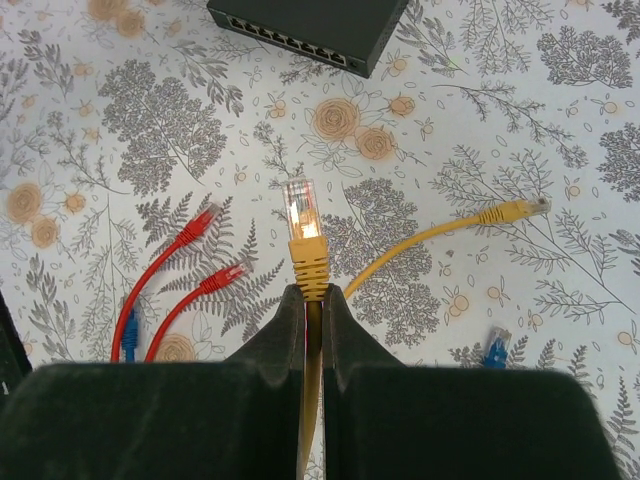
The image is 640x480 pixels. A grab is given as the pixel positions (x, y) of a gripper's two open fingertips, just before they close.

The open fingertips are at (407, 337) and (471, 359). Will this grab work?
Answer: No

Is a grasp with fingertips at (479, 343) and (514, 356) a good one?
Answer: Yes

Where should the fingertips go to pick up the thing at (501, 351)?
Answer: [[473, 340], [522, 357]]

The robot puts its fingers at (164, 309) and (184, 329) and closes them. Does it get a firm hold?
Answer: Yes

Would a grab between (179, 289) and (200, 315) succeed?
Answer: Yes

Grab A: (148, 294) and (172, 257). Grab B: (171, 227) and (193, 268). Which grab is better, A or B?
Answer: B

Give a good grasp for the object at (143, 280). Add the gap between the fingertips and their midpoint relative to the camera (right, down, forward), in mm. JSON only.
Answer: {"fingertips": [[143, 266], [177, 285]], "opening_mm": 36, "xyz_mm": [-132, 26, 323]}

